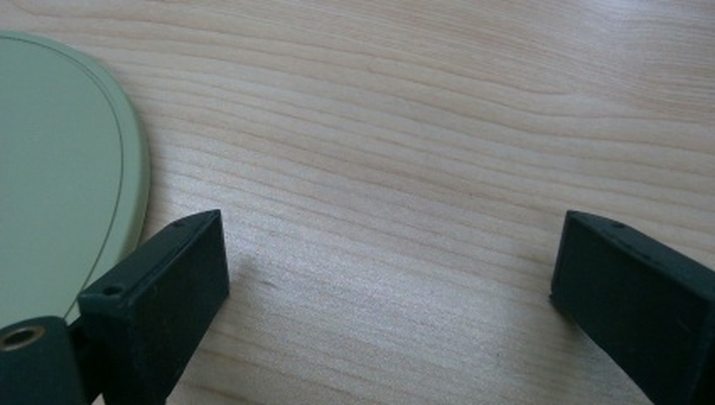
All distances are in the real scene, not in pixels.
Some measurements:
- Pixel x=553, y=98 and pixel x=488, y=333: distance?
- 8.5 cm.
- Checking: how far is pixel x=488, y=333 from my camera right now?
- 9.2 cm.
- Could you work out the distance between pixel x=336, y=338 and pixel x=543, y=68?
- 11.9 cm.
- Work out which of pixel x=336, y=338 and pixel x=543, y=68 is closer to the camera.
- Pixel x=336, y=338.
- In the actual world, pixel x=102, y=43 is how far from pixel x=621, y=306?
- 18.5 cm.
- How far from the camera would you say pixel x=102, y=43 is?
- 14.2 cm.
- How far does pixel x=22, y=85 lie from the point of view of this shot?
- 11.9 cm.
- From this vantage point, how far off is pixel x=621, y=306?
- 6.8 cm.
